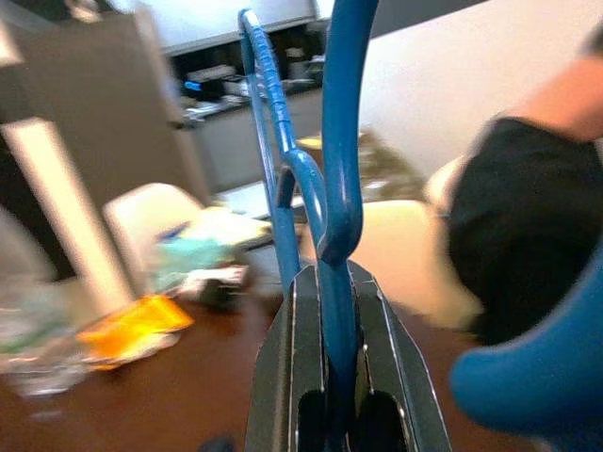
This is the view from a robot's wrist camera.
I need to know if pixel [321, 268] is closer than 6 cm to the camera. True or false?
false

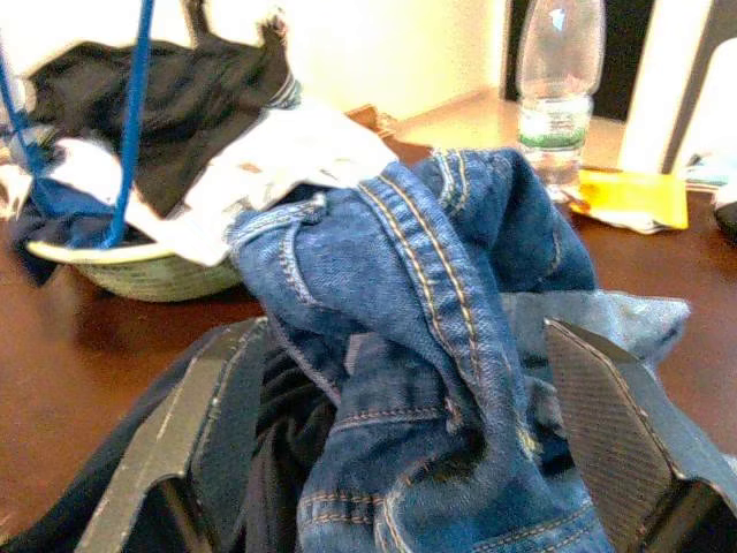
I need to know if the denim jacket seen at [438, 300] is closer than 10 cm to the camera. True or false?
false

